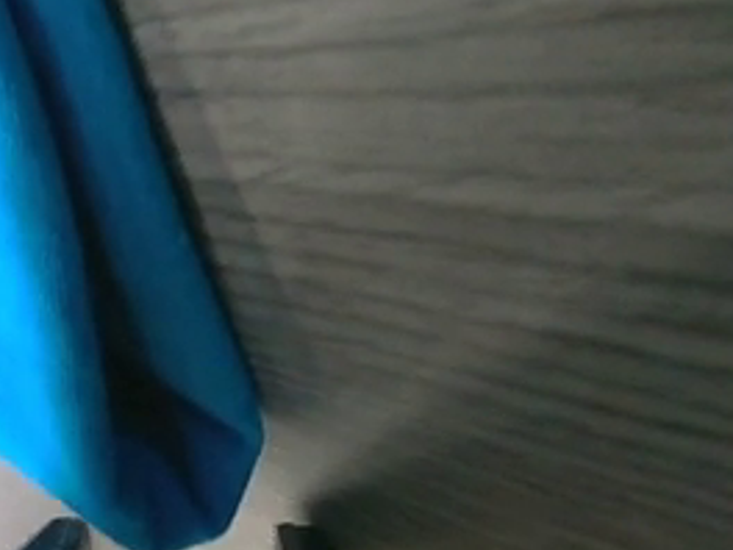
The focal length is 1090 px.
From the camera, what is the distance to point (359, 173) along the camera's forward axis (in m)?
0.09

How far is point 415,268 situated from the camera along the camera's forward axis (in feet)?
0.30

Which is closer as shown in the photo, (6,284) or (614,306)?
(614,306)

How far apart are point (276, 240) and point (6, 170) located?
0.03 metres

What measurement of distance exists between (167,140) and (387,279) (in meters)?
0.03

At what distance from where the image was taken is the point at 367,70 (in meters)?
0.08

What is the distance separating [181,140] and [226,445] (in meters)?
0.04

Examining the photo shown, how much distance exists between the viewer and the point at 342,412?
11.9cm

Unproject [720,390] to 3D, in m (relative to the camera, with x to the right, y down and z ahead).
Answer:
(0.024, 0.008, 0.077)

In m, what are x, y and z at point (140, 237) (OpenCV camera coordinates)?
(-0.023, -0.004, 0.111)

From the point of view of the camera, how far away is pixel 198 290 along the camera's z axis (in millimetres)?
116

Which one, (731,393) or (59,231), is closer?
(731,393)

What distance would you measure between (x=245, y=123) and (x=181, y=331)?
0.098ft

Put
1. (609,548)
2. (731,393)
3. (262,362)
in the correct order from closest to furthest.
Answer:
1. (731,393)
2. (609,548)
3. (262,362)

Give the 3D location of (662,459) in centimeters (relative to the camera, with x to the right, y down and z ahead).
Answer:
(2.2, 1.4, 8.6)

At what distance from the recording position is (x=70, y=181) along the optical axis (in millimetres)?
110

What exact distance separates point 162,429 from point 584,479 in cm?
5.5

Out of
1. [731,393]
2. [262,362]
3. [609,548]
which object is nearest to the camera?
[731,393]

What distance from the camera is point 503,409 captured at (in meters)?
0.10

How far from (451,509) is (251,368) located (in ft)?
0.10

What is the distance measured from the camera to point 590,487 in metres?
0.10

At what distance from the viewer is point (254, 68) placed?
0.09 m
